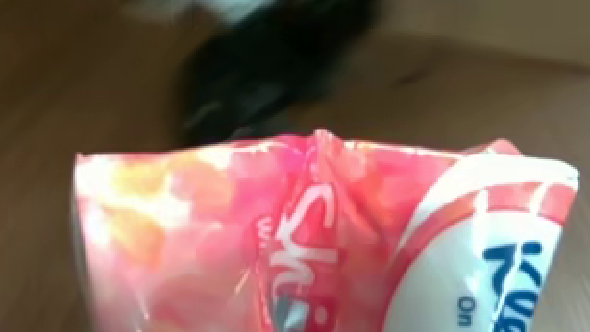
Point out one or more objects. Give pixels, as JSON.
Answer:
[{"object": "Kleenex tissue pack", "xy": [329, 302]}]

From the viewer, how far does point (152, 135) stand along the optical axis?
1.761ft

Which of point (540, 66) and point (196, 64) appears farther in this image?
point (540, 66)

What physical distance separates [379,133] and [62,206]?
0.966ft

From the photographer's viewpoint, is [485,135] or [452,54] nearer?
[485,135]

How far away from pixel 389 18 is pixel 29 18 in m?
0.43

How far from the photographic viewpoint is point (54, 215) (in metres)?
0.44

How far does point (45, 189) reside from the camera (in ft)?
1.52

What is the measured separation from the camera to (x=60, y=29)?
66.9cm

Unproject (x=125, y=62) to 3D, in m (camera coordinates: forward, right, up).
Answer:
(0.633, -0.170, 0.106)

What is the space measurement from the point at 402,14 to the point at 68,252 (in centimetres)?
54.3

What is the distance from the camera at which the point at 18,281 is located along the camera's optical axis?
0.39 metres

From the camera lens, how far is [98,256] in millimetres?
75

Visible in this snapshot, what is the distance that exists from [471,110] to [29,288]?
47.0cm

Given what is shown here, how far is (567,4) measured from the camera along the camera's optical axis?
0.78 m

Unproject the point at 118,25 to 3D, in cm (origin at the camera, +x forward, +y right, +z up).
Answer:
(69.5, -19.6, 15.7)

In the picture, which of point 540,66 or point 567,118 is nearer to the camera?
point 567,118

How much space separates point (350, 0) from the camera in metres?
0.32
